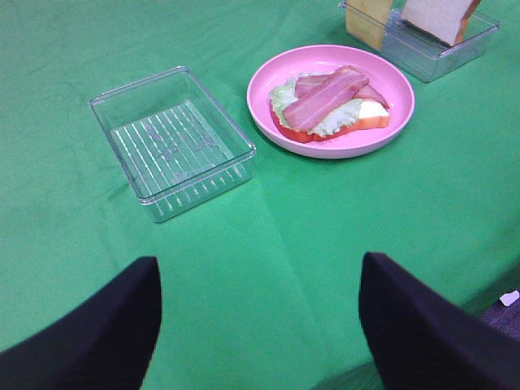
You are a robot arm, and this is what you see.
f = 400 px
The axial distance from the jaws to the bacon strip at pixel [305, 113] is 379 mm.
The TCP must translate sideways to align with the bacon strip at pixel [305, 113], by 63 mm to the right.
